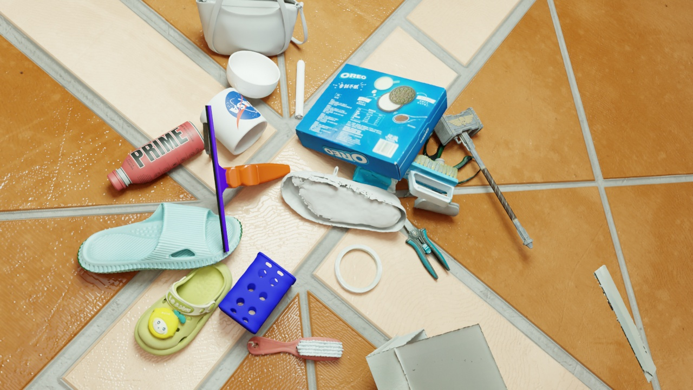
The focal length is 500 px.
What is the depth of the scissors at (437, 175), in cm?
105.3
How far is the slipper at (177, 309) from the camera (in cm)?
84.0
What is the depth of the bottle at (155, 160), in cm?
91.0
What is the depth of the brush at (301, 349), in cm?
88.0
